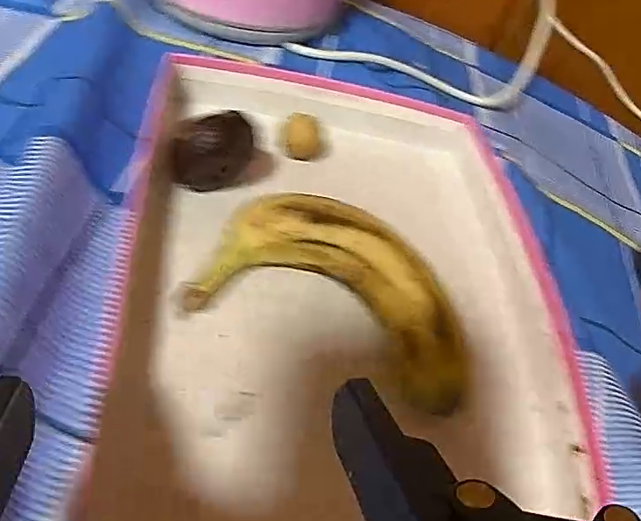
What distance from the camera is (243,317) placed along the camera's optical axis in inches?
8.25

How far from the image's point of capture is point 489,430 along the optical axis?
0.702 ft

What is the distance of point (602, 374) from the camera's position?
0.770ft

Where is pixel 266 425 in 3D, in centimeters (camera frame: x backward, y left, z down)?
(-18.4, 1.7, 5.8)

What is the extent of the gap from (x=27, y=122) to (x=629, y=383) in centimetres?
37.0

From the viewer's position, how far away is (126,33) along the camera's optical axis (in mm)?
309

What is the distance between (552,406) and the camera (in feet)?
0.720

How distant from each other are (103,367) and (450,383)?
126 mm

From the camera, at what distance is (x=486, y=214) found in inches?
11.54

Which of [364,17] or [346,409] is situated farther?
[364,17]

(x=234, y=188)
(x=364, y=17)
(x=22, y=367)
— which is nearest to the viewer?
(x=22, y=367)

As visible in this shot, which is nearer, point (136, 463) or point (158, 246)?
point (136, 463)

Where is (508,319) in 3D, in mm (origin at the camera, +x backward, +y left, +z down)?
(-258, -95, 29)

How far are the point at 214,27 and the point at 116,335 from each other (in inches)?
10.35

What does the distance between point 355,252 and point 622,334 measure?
0.202 m

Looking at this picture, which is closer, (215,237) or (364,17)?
(215,237)

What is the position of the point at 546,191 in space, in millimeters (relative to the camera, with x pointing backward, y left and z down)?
(-364, -166, -47)

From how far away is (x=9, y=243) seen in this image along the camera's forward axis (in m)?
0.167

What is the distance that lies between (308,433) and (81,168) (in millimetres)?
147

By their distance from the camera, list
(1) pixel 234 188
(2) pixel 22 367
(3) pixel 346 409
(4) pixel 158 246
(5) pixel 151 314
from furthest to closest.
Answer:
(1) pixel 234 188 → (4) pixel 158 246 → (5) pixel 151 314 → (2) pixel 22 367 → (3) pixel 346 409

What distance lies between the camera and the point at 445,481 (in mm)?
86

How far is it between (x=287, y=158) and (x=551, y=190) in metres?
0.207

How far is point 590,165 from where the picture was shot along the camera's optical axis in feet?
1.409
